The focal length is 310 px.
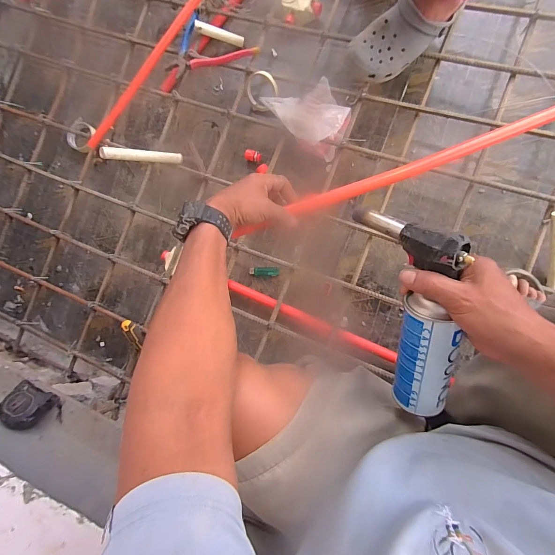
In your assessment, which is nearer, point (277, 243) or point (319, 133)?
point (319, 133)

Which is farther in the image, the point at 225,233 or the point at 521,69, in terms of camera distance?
the point at 521,69

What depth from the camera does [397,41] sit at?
683mm

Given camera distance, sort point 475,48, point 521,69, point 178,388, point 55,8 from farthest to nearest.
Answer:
1. point 55,8
2. point 475,48
3. point 521,69
4. point 178,388

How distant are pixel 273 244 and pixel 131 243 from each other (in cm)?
40.8

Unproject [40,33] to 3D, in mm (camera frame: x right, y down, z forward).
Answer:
(-725, -743, 937)

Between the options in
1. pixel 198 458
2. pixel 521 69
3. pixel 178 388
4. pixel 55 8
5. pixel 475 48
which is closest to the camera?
pixel 198 458

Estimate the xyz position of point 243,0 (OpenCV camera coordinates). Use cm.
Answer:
(-9.3, -76.1, 84.4)

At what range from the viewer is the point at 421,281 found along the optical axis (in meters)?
0.318

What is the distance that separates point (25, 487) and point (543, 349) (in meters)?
0.606

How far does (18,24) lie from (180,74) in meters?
0.696

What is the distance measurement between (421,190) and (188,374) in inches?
28.51

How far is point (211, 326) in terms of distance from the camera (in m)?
0.299

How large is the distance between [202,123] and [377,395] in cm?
83.9

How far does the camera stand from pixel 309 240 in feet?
2.624

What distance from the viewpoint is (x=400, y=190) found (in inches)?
30.14

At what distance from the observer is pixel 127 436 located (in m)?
0.238

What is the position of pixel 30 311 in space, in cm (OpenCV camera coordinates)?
(-72.1, 10.1, 89.7)

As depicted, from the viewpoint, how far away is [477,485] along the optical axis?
0.309 m

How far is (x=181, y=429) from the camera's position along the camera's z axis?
0.243m

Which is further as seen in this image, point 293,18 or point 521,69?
point 293,18

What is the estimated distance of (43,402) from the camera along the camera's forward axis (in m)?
0.631

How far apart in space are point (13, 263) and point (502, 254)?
1.358 metres
